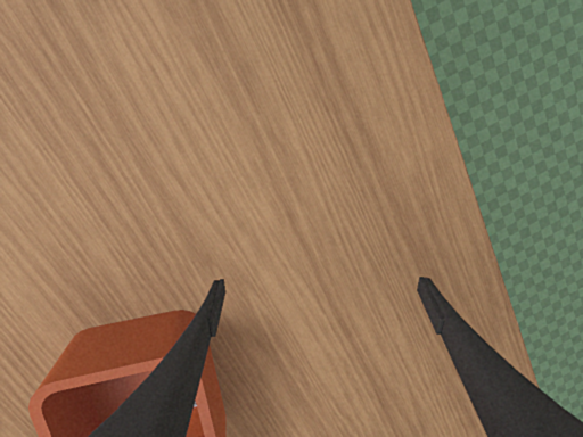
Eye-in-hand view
how far pixel x=169, y=62 from the bin at x=117, y=360
Answer in cm. Just the number.
=> 17.2
depth of pixel x=495, y=69
Answer in cm. Just the number.
=> 111.7
What's the depth of pixel x=169, y=62 in this frame in cm? Just the number.
=> 21.3
please estimate depth for the bin at x=117, y=360
Answer in cm. Just the number.
=> 20.6
What's the depth to pixel x=177, y=84 in cm? Just the number.
=> 21.7
Measure pixel x=387, y=248 to pixel x=177, y=84, straight line. Answer in cm. Just the number.
=> 17.8
